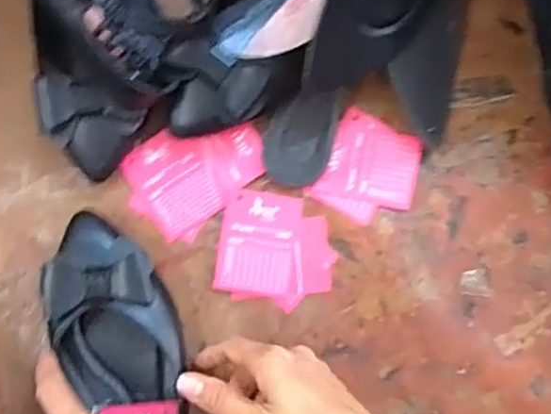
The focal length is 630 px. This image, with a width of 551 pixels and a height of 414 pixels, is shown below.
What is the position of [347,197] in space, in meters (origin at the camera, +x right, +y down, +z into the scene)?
(0.053, -0.006, 0.475)

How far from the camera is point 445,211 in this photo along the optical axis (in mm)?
475

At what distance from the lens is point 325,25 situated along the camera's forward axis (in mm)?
412

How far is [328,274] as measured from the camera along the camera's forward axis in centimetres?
46.6

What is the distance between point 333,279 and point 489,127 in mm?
167

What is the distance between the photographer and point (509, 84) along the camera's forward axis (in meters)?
0.496

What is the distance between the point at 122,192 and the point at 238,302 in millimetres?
119

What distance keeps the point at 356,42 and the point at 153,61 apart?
14.0 cm

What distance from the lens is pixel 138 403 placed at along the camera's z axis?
1.447 ft

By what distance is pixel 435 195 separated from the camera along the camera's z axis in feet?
1.561

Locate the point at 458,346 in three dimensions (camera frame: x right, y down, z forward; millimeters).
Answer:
(133, 102, 459)

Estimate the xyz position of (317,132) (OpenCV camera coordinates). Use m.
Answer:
(0.031, -0.054, 0.474)

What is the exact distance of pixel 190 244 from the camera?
0.468 m

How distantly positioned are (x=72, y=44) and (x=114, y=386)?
24.0 centimetres

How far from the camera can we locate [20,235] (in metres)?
0.463

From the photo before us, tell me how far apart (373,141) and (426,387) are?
18.5cm

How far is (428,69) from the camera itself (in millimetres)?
470
